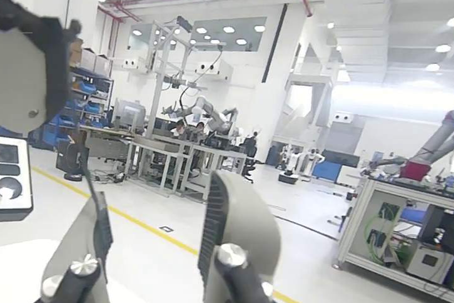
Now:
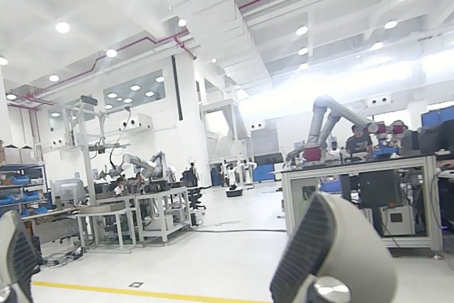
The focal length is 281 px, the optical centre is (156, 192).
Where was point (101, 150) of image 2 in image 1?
[175, 85]
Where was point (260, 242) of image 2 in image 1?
[298, 238]
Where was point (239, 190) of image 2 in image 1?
[293, 178]
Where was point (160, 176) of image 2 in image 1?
[225, 134]
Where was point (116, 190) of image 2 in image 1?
[174, 132]
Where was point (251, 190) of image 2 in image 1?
[305, 183]
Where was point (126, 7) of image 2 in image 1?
out of view
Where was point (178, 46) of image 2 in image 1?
out of view
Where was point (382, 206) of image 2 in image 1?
out of view
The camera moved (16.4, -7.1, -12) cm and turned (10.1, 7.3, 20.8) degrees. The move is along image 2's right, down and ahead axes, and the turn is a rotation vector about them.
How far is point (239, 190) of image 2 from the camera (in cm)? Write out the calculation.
Same point in image 1: (293, 178)
Lens distortion: small
Without the rotation = (293, 178) rotated by (-10.1, -7.3, -20.8) degrees = (247, 187)
Parallax in x = 247 − 239 = 8 px, too small to triangulate
Depth ≈ 690.8 cm
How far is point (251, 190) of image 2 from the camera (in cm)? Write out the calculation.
Same point in image 1: (305, 183)
Lens distortion: small
Without the rotation = (305, 183) rotated by (-10.1, -7.3, -20.8) degrees = (258, 188)
Parallax in x = 258 − 251 = 7 px, too small to triangulate
Depth ≈ 705.8 cm
